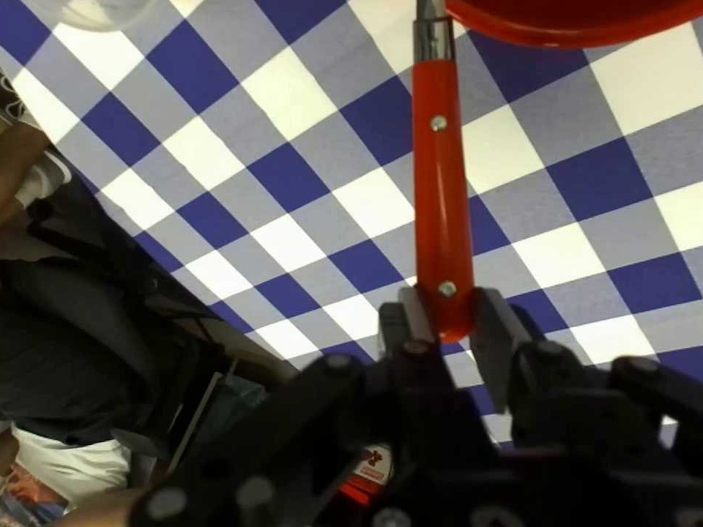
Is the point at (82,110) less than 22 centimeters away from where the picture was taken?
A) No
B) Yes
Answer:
A)
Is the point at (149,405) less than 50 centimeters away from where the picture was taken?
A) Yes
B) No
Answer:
B)
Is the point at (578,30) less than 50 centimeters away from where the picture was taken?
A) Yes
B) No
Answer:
A)
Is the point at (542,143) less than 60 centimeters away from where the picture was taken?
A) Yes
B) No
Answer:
A)
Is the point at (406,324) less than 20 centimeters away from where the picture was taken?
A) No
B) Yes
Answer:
B)
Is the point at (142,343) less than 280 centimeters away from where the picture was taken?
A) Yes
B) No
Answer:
A)
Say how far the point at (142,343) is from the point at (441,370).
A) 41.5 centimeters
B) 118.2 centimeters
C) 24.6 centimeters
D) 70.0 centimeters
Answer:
B)
